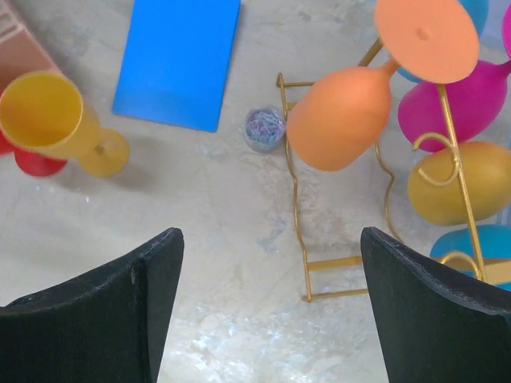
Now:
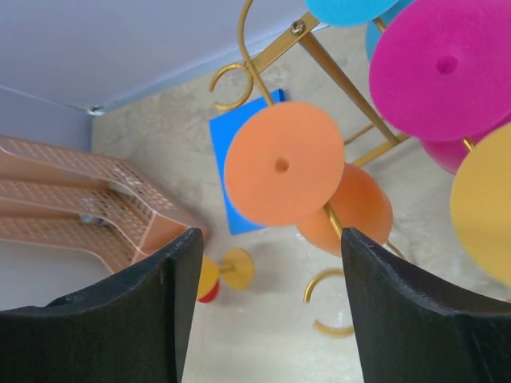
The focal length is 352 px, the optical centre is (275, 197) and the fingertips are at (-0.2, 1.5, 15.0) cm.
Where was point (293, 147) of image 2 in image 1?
[435, 26]
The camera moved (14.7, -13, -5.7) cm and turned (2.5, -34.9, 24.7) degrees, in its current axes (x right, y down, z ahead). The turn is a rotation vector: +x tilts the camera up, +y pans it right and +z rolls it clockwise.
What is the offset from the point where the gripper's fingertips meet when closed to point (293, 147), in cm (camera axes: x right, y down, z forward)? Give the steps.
Match in image 1: (435, 26)
Lens distortion: small
Without the rotation = (435, 26) rotated by (-2.5, 34.9, -24.7) degrees = (658, -186)
Shift in x = 658 - 293 = 365 px
Pixels from centre = 658 - 275 = 383 px
Depth = (focal length × move right - pixels from centre × move ahead) / shift = (352 × 14.7 - 383 × (-5.7)) / 365 = (5174.4 - (-2183.1)) / 365 = 7357.5 / 365 = 20.2 cm
Right of the camera = (x - centre x) × depth / focal length = (293 - 275) × 20.2 / 352 = 1.0 cm
Down from the camera = (y - centre y) × depth / focal length = (147 - 197) × 20.2 / 352 = -2.9 cm
Offset = (right, down, depth) - fingertips = (1.0, -2.9, 20.2) - (-0.2, 1.5, 15.0) = (1.2, -4.4, 5.2) cm
Would closing now pinch that exact spot? no
